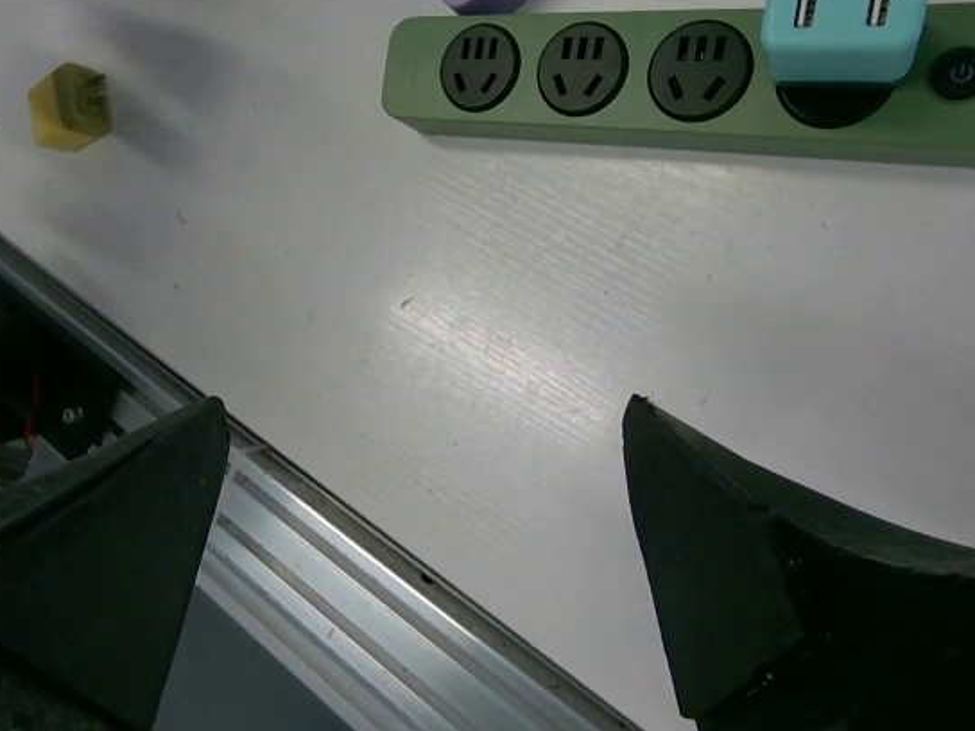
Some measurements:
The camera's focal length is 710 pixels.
<question>From the camera's view, which side of the gripper, left or right, is opposite the side the yellow block at <67, 99> is on?</question>
<answer>right</answer>
<question>Sweeping across the picture rightward, which of the yellow block at <67, 99> or the teal charger gets touched last?</question>
<answer>the teal charger</answer>
<question>If the yellow block at <67, 99> and the teal charger were slid sideways until both sat on one line of sight from the camera, which would block the view of the other, the yellow block at <67, 99> or the teal charger?</question>
<answer>the teal charger</answer>
<question>Flicking between left and right images of a stereo camera here, which would appear to jump more: the teal charger or the yellow block at <67, 99>?</question>
<answer>the teal charger</answer>
